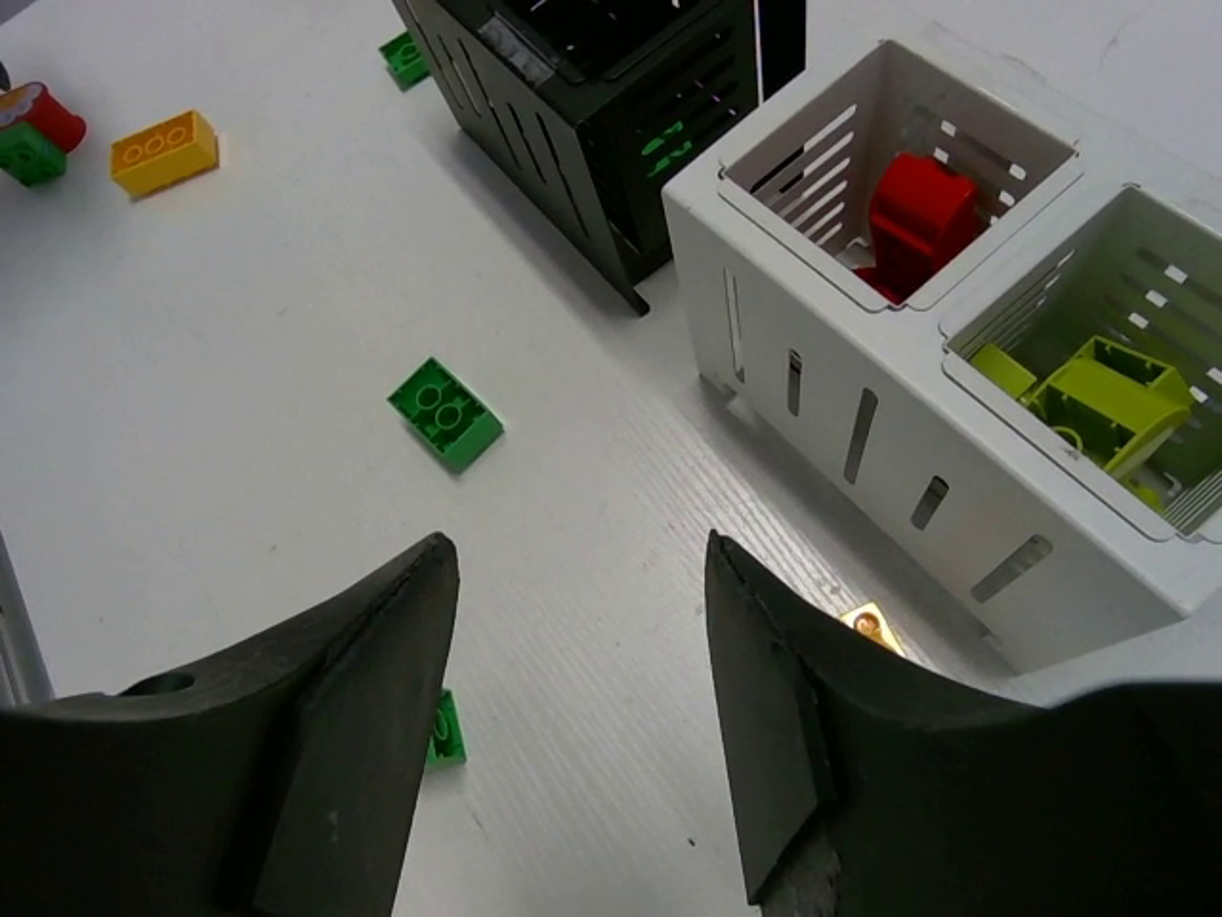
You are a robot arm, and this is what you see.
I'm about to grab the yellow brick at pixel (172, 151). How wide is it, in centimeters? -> Approx. 4.1 cm.
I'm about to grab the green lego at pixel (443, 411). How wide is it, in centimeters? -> Approx. 3.2 cm.
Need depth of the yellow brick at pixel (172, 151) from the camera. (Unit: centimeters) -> Approx. 47.5 cm.
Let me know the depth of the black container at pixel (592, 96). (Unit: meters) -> Approx. 0.266 m.
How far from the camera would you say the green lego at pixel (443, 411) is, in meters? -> Approx. 0.364 m.
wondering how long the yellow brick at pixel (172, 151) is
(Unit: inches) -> Approx. 2.8 in.
